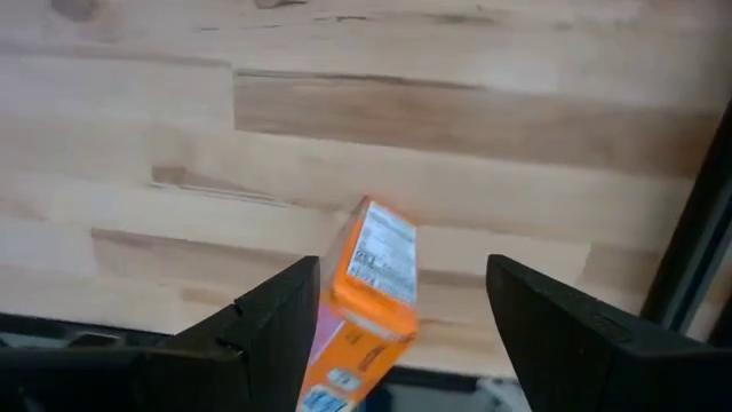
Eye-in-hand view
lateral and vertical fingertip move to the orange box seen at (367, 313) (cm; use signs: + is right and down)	[-1, +4]
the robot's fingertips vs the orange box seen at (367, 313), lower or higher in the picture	higher
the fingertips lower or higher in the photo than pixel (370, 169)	lower
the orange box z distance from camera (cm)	15
